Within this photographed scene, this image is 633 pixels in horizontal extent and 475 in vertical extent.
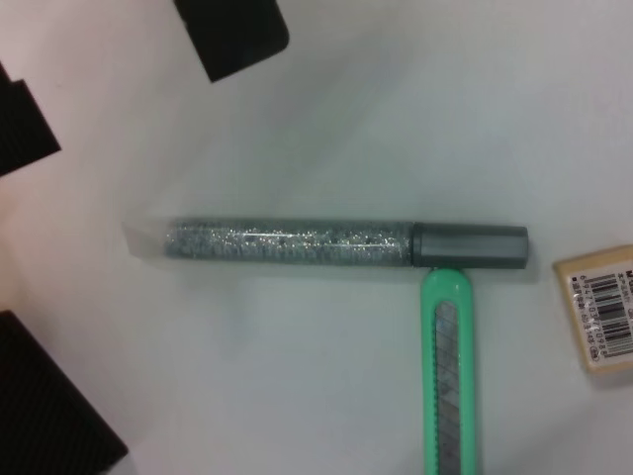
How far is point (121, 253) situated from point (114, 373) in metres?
0.044

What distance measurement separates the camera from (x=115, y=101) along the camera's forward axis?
217 mm

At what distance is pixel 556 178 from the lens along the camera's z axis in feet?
0.588

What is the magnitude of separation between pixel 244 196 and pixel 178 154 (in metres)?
0.029

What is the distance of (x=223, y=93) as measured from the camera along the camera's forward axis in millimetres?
206

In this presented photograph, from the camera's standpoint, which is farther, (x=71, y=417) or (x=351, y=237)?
(x=71, y=417)

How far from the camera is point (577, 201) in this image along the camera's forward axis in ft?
0.584

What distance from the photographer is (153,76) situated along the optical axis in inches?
8.38

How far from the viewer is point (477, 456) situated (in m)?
0.187

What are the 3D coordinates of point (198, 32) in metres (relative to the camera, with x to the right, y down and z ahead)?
(-0.038, -0.071, 0.206)

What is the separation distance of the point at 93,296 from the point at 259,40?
109 mm

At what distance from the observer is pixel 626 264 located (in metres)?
0.164

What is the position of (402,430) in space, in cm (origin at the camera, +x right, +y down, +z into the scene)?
(2.9, 6.1, 19.3)

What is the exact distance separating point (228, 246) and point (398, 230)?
0.055m

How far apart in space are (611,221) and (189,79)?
142 mm

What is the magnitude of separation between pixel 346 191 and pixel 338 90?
0.033 metres

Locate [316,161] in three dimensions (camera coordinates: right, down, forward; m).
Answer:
(0.002, -0.026, 0.198)

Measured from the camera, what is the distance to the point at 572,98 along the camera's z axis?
17.8cm

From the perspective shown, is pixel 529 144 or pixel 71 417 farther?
pixel 71 417

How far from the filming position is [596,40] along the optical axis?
176mm

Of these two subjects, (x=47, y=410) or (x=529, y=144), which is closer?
(x=529, y=144)
